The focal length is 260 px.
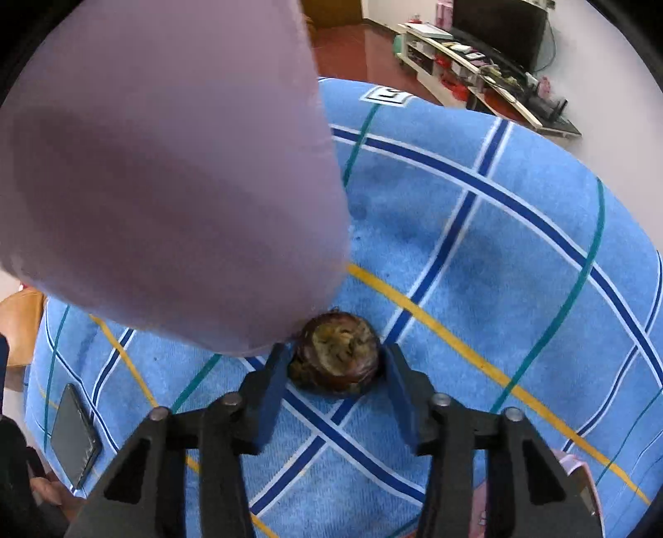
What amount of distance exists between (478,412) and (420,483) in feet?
0.194

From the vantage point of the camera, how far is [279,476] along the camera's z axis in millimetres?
105

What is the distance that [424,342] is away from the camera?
120 mm

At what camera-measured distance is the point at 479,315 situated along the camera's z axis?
11.6cm

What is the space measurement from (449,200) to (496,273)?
4.4 centimetres

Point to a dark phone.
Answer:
(75, 435)

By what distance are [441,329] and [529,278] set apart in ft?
0.176

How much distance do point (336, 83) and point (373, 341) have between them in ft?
0.605

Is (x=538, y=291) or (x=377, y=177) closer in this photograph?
(x=538, y=291)

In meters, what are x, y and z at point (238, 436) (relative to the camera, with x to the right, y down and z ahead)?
(-0.029, 0.046, 0.063)

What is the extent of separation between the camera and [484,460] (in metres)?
0.093

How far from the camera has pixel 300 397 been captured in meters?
0.121

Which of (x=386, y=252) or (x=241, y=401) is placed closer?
(x=241, y=401)

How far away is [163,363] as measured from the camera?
13.5cm

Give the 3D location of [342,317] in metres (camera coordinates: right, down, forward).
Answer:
(0.004, 0.015, 0.118)

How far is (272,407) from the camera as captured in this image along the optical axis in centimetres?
8.5

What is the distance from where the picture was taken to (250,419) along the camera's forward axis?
0.231ft

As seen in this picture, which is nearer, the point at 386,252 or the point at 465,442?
the point at 465,442
